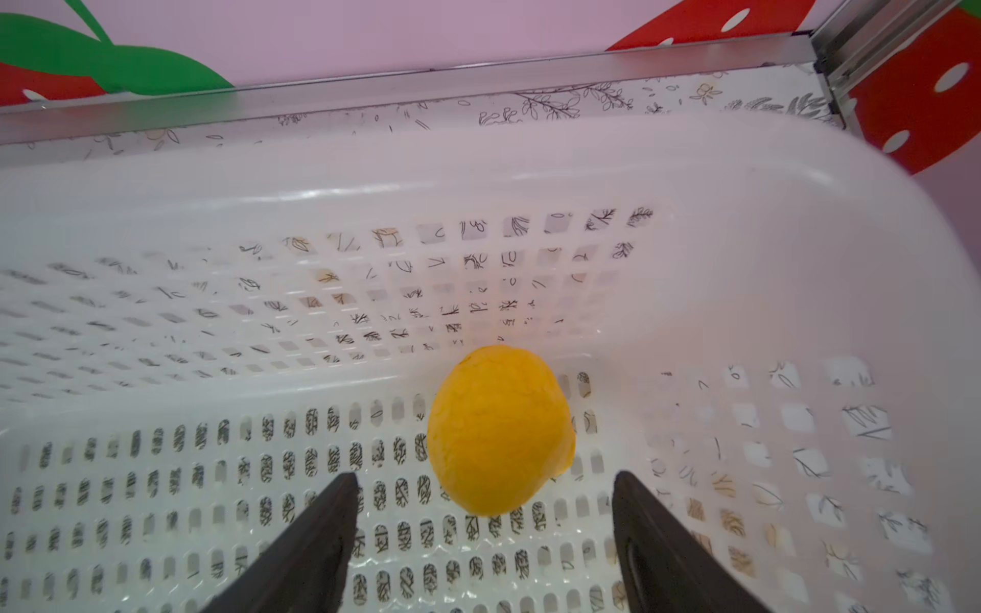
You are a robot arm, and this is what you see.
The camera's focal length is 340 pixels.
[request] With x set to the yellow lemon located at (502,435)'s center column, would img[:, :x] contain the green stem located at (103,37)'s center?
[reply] yes
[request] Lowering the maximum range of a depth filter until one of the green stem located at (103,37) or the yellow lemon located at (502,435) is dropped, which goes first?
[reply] the green stem
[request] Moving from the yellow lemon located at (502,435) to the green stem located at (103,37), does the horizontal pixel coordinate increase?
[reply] no
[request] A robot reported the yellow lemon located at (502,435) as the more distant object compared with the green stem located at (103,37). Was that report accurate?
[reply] no
